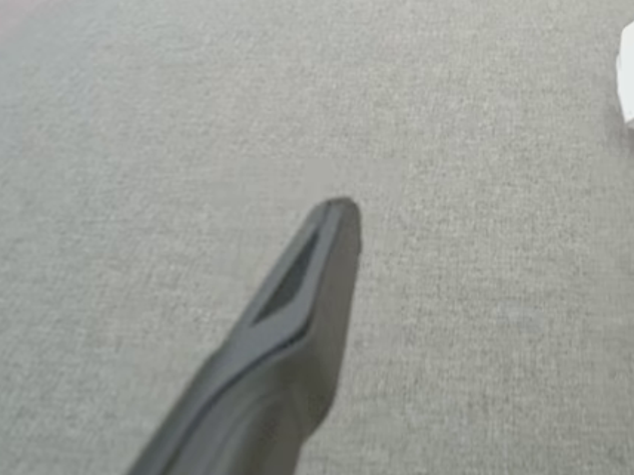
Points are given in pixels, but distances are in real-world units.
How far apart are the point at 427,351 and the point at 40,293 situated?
133mm

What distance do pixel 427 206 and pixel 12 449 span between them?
0.145m

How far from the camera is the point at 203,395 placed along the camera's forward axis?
0.080m

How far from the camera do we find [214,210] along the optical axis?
0.285 m

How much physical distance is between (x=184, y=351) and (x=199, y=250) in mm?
42

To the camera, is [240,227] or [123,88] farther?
[123,88]

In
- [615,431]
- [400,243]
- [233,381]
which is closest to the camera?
[233,381]

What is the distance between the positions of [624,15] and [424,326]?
0.232 metres

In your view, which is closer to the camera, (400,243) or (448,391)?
(448,391)

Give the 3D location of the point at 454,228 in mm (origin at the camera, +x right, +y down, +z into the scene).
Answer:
(48, -3, 257)

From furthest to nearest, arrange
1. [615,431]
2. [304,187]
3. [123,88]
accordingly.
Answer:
[123,88] → [304,187] → [615,431]

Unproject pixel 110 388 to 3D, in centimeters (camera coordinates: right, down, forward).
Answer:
(-5.9, 4.4, 24.0)

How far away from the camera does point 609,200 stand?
25.2 centimetres

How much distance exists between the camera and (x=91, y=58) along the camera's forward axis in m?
0.400

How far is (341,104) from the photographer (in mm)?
325

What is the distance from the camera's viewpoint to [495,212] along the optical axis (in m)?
0.258

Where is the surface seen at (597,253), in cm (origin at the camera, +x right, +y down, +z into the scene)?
(9.5, 0.7, 23.6)

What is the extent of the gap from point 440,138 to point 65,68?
0.679 ft

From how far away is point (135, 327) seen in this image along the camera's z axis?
253 mm

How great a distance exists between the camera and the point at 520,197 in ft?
0.858

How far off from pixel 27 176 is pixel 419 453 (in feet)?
0.669

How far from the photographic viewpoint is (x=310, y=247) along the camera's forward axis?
0.322 feet

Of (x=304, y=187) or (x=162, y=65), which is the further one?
(x=162, y=65)
